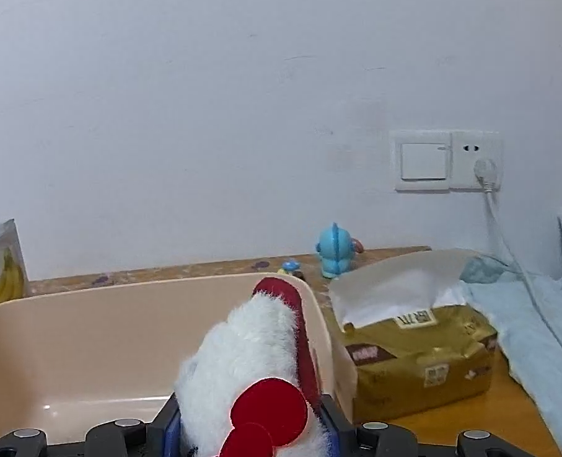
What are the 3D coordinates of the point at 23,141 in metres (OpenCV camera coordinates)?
(-0.390, -0.147, 0.627)

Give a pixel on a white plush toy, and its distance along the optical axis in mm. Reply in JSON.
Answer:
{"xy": [251, 365], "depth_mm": 112}

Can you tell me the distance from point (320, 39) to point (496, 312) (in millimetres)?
413

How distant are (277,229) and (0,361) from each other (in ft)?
1.416

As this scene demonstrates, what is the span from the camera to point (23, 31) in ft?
1.872

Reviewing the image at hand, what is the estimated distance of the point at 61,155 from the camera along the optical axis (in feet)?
2.094

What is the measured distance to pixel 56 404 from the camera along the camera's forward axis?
15.31 inches

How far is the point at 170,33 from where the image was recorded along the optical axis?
58.9 centimetres

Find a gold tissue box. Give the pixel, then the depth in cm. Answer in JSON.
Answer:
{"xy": [419, 359], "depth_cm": 33.8}

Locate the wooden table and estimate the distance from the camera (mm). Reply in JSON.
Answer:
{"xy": [443, 433], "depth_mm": 333}

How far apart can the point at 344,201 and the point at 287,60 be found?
0.718 feet

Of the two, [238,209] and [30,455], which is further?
[238,209]

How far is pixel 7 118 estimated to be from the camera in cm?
61.3

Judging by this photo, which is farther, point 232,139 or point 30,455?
point 232,139

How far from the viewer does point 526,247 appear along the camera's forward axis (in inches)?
27.67

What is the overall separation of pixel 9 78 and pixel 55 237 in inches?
10.59

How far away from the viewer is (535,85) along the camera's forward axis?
2.020 feet

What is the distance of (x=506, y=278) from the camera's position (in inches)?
22.06

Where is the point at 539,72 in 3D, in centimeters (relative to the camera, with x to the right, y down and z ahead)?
(39.7, -25.4, 60.9)

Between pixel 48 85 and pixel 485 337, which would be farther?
pixel 48 85
